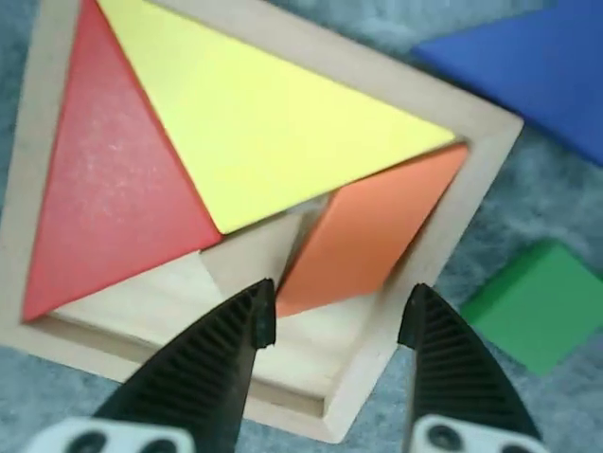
- range to the point at x=179, y=61: 11 cm
- range to the square wooden tray near x=484, y=124: 12 cm
- range to the red triangle near x=112, y=189: 12 cm
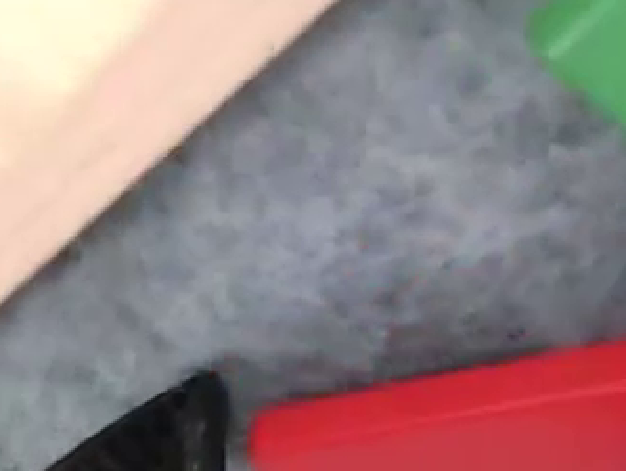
- range to the point at x=368, y=314: 11 cm
- range to the square wooden tray near x=142, y=113: 9 cm
- range to the point at x=134, y=221: 11 cm
